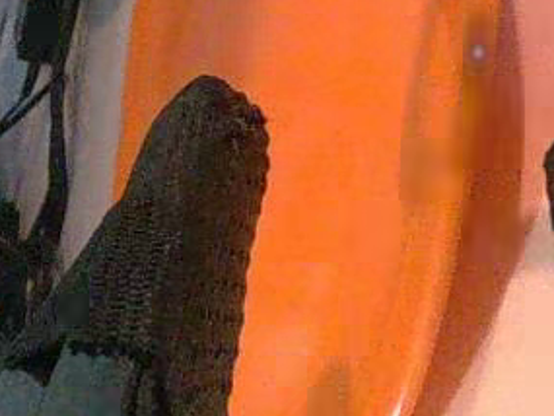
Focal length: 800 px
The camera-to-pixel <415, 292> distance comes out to 12.0 cm.
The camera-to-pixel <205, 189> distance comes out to 8.3 cm.
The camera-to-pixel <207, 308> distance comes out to 7.9 cm.
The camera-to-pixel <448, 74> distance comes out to 11.7 cm.
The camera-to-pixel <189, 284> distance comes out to 7.5 cm.
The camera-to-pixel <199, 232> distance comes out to 7.9 cm.
